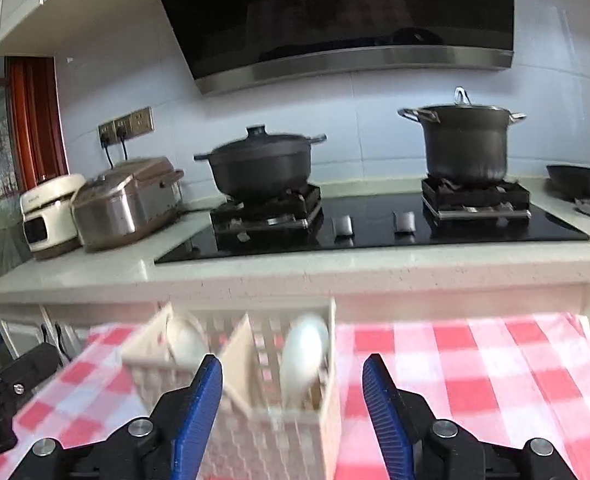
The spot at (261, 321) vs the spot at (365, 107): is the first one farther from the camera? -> no
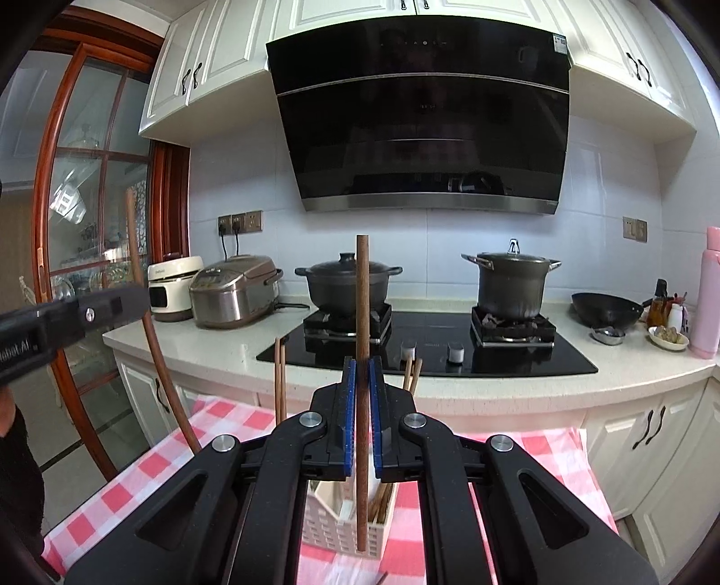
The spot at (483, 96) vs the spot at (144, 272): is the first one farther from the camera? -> no
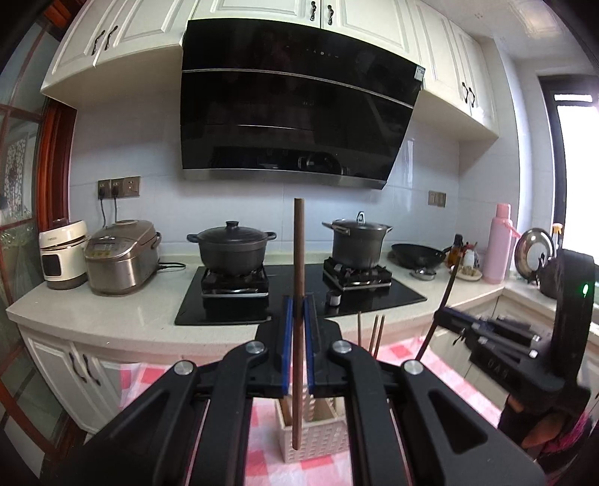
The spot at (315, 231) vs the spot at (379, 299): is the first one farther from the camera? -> yes
